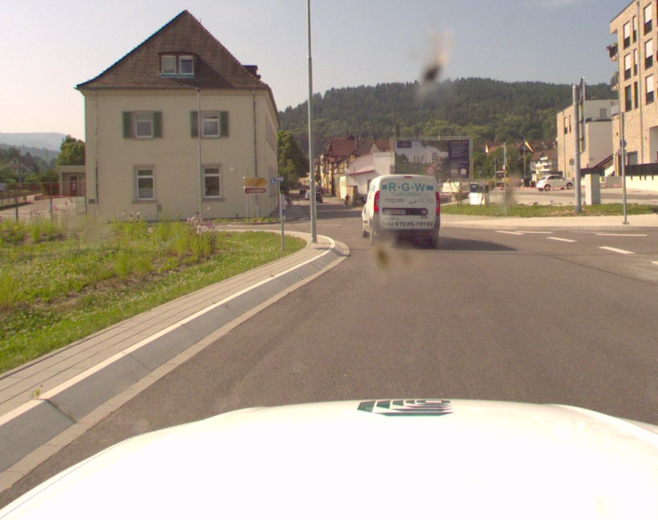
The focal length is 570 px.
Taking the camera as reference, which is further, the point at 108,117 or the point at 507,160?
the point at 108,117

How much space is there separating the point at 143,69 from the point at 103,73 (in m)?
2.51

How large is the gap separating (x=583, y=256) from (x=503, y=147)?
13.0 metres

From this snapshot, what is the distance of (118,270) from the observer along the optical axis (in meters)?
9.49

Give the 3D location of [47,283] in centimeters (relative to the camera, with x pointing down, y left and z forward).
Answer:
(29, 427, 950)

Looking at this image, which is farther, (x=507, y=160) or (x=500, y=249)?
(x=507, y=160)

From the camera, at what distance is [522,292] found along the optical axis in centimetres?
802

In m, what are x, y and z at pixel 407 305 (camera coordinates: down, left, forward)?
(0.56, -1.03, 7.32)

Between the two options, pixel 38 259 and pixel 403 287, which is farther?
pixel 38 259

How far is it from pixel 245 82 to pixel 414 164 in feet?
47.6

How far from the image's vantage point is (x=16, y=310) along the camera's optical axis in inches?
306

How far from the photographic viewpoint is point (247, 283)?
27.5 ft

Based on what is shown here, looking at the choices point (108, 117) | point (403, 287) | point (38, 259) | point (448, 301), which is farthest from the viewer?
point (108, 117)

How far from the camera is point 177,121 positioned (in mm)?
37675

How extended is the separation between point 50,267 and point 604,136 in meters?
68.8

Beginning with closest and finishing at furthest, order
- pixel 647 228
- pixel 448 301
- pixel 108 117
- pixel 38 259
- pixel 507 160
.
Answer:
pixel 448 301, pixel 38 259, pixel 647 228, pixel 507 160, pixel 108 117

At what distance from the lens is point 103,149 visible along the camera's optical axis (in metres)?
37.7

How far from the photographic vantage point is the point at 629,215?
22.1 m

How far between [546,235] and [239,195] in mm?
25091

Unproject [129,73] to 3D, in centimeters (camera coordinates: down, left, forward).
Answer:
(-1214, 1291, 3775)

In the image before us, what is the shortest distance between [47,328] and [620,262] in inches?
390

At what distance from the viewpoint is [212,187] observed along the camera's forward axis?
41325 mm

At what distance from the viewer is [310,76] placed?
44.7ft
